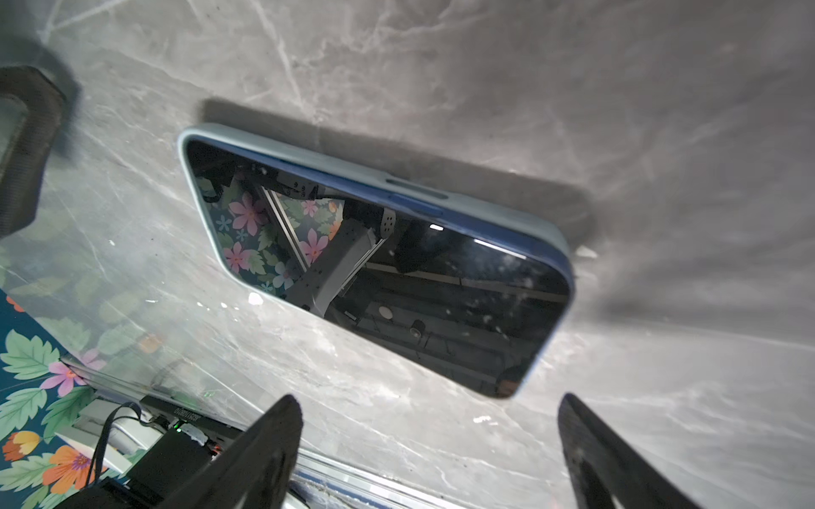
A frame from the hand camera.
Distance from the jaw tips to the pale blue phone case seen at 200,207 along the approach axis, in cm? 5.1 cm
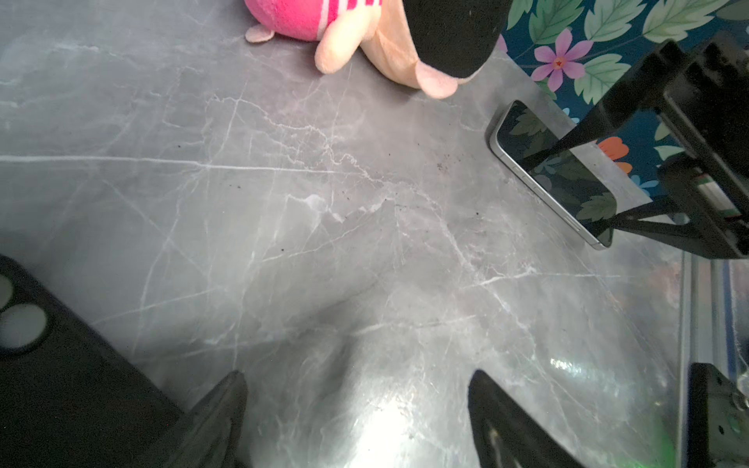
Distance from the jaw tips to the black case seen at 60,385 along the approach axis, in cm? 0.8 cm
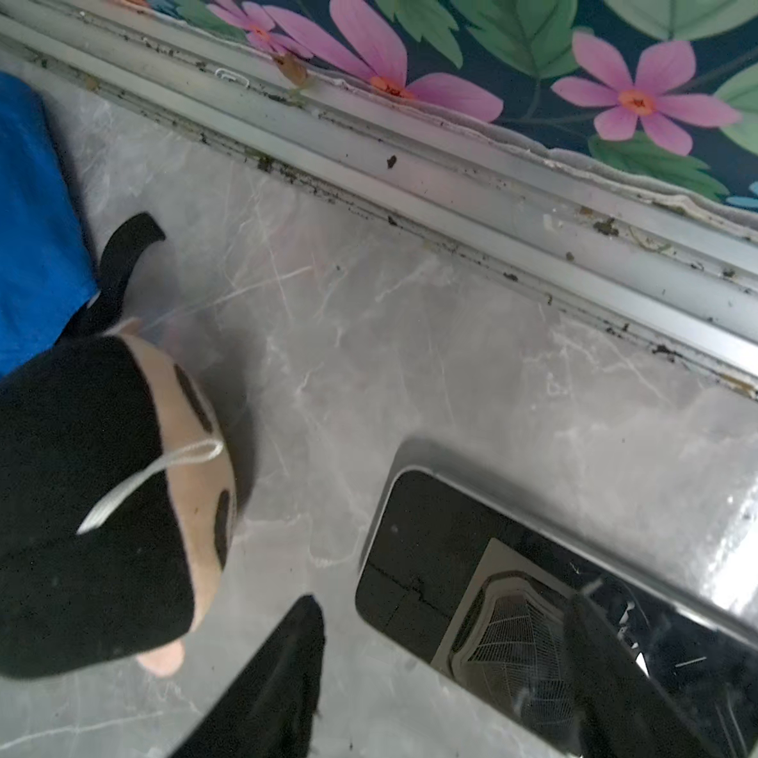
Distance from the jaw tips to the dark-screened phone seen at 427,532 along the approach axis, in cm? 6.4 cm
